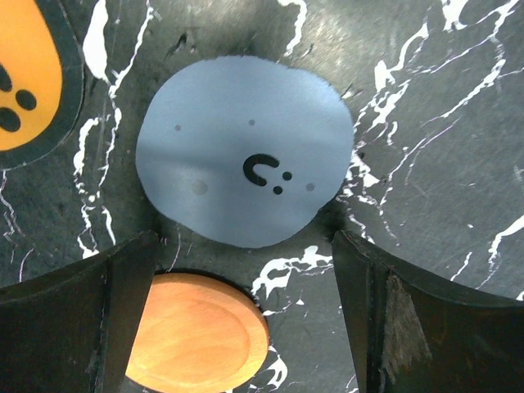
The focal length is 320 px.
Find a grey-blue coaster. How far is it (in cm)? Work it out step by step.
Position in the image: (244, 146)
Edges: (144, 124), (343, 178)
Span in pixels = √((343 - 144)² + (178 - 124)²) = 206 px
Actual span ≈ 8.5 cm
Distance = focal length · actual span / span in pixels = 320 · 8.5 / 206 = 13.2 cm
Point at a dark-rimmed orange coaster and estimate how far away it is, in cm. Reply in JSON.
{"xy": [41, 60], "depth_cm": 11.8}
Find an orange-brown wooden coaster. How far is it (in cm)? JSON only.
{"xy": [202, 339], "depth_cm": 17.3}
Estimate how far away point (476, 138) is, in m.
0.133
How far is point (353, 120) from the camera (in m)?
0.129
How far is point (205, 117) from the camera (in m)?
0.126
